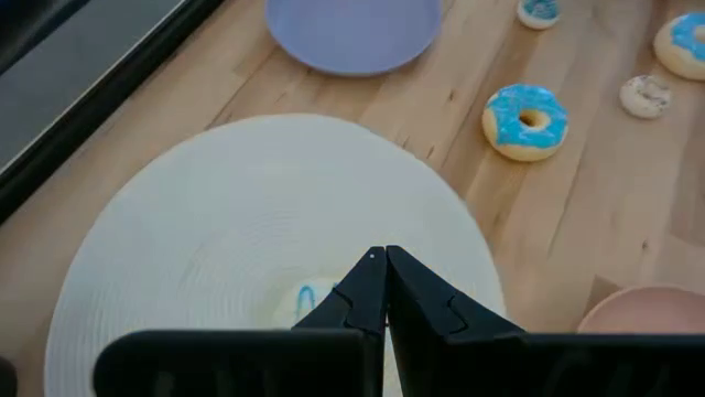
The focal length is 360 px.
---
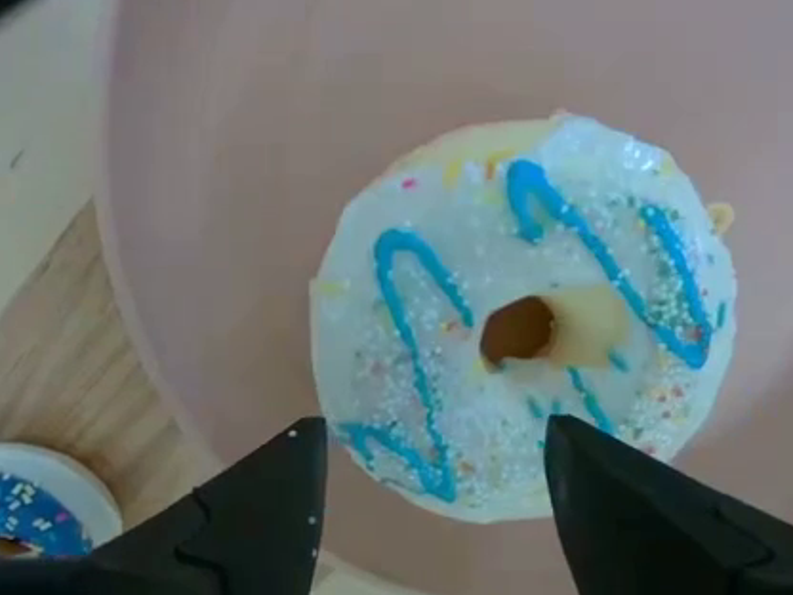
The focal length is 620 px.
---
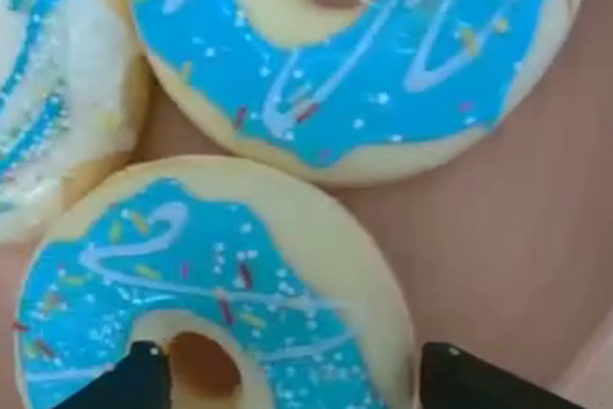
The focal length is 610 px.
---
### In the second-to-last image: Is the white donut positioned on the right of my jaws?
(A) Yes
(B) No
(A) Yes

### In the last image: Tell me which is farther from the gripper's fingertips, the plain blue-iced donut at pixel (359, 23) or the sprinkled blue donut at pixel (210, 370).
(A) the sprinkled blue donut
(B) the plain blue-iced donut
(B) the plain blue-iced donut

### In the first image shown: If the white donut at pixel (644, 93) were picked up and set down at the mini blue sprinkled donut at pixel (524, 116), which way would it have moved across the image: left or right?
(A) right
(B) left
(B) left

